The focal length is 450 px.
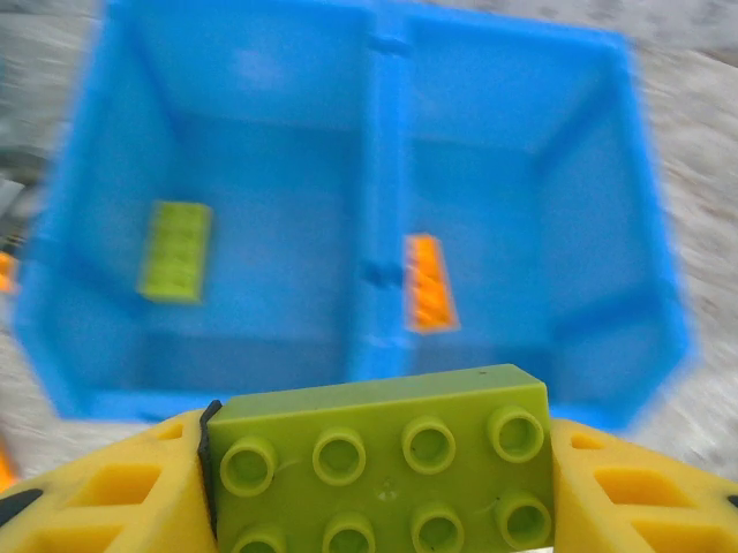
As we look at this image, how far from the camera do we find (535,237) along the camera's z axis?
13.81 inches

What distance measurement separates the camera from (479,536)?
0.261 ft

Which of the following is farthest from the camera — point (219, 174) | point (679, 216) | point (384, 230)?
point (679, 216)

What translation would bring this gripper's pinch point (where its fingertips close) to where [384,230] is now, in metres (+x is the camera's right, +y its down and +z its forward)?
(0.003, -0.057, 0.120)

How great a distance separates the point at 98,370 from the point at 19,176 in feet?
0.56

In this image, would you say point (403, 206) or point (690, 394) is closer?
point (403, 206)

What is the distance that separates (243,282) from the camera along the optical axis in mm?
306

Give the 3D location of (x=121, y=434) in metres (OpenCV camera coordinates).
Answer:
(-0.152, 0.095, 0.269)

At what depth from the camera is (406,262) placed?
209 mm

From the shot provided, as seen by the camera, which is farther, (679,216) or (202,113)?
(679,216)

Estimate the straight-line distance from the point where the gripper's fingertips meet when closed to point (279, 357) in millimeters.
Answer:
211

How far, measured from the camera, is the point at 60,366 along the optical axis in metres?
0.20

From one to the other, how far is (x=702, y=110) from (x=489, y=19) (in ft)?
0.96

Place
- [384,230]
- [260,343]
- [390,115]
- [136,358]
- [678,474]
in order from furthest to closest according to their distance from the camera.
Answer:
[260,343], [136,358], [390,115], [384,230], [678,474]

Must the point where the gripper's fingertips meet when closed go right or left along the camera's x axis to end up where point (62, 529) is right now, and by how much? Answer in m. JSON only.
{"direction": "left", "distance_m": 0.040}

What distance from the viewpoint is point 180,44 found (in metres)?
0.27

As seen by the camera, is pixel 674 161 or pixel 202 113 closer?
pixel 202 113

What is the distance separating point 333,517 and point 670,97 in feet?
1.65

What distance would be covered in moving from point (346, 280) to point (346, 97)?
0.13 meters

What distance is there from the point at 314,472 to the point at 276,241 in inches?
10.02

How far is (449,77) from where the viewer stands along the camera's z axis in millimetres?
302

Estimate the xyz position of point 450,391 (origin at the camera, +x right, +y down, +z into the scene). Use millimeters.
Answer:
(13, 20, 80)

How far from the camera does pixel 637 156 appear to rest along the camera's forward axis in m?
0.26

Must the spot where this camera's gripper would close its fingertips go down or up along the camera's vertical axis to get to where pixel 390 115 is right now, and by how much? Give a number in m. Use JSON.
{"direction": "up", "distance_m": 0.119}

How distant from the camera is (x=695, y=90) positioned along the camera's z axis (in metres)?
0.44

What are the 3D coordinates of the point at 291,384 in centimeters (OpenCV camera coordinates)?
(-5.3, 6.8, 28.9)

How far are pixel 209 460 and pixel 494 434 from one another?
0.05 m
